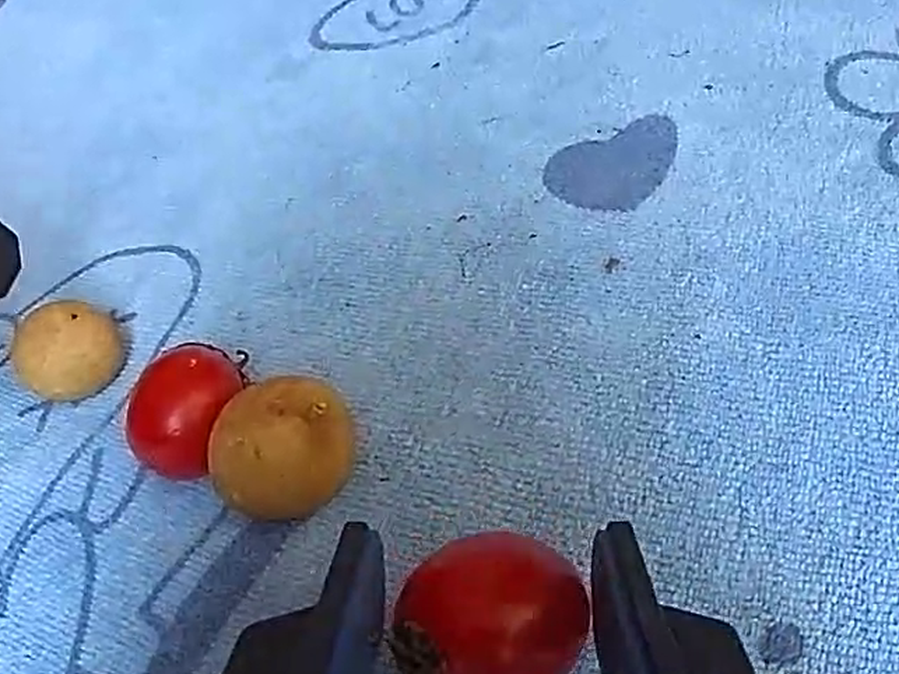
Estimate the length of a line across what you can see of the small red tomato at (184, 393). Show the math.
Real span ≈ 2.8 cm
Endpoints: (152, 470), (206, 345)
Span in pixels = √((206 − 152)² + (470 − 345)²) = 136 px
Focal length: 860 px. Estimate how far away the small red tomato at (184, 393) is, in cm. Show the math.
Distance from the camera = focal length × real span ÷ span in pixels = 860 × 2.8 ÷ 136 = 17.7 cm
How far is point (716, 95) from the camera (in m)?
0.214
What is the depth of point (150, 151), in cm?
26.4
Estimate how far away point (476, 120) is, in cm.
23.1
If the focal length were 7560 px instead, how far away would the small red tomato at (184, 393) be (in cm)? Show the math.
Distance from the camera = focal length × real span ÷ span in pixels = 7560 × 2.8 ÷ 136 = 155.6 cm
